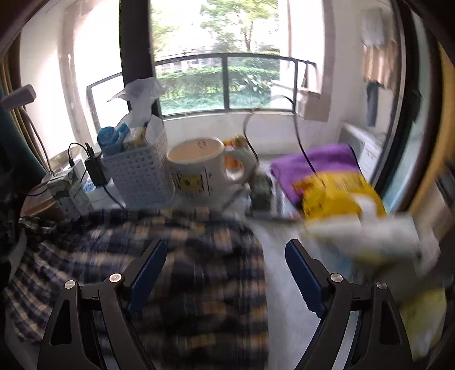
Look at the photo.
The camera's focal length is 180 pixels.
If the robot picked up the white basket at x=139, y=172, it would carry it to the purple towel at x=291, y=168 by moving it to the right in the frame.
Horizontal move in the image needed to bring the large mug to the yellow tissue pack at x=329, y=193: right.
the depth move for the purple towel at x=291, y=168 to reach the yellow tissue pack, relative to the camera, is closer
